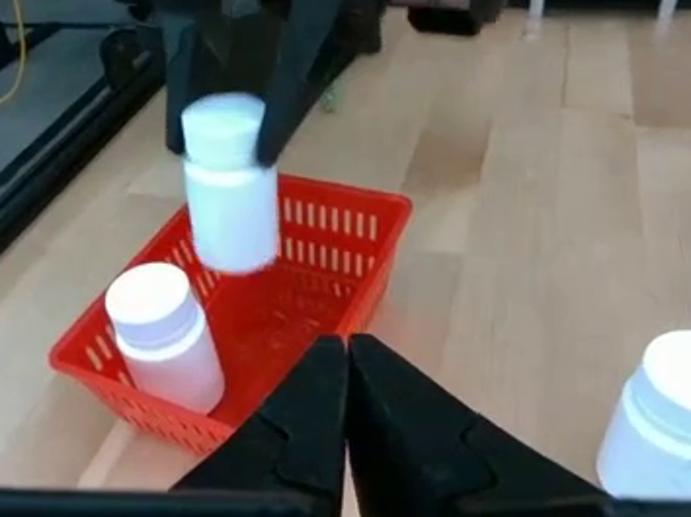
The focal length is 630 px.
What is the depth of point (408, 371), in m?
0.09
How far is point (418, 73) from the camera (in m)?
0.53
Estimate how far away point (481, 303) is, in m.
0.33
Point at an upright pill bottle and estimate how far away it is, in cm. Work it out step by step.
Location: (227, 190)
Edge pixels: (219, 93), (243, 271)
Span in the image = sqrt((243 - 219)**2 + (271 - 93)**2) = 180 px
True span ~ 7.6 cm
Distance from the camera = focal length * true span / span in the image = 630 * 7.6 / 180 = 26.6 cm
